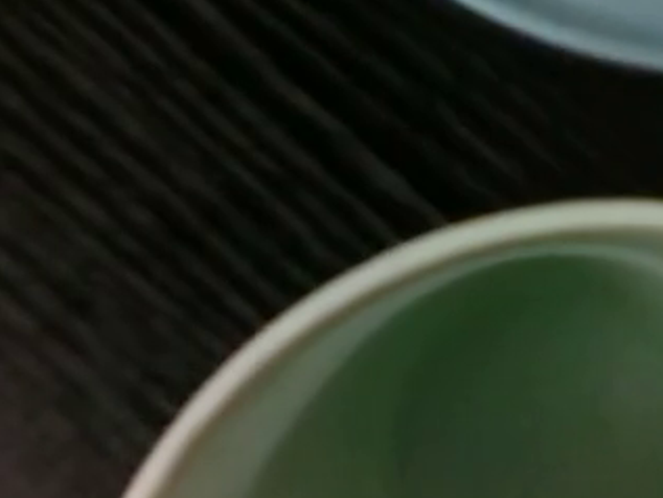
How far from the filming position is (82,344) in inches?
10.27

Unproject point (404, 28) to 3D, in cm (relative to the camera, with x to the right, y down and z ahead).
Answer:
(1.5, -4.4, 25.1)

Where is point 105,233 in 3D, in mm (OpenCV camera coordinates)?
(-45, -3, 258)

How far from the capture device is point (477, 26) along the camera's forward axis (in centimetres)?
24.9

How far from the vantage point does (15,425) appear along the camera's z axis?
26.3 centimetres

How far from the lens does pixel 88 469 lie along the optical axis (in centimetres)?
26.0

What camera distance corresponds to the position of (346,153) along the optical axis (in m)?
0.253

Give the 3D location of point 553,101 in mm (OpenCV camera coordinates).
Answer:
(44, -29, 249)

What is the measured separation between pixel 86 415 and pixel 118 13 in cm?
8.1

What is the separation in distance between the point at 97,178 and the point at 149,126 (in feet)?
0.048

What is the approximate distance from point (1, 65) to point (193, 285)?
5.8cm

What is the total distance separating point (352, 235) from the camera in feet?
0.833

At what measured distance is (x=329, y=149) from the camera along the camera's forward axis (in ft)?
0.831

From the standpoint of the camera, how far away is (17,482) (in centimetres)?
26.3

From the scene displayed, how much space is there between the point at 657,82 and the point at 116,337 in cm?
12.0

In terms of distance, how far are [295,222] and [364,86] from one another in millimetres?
31

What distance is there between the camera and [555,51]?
24.8cm

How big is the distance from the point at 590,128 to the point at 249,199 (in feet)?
0.229
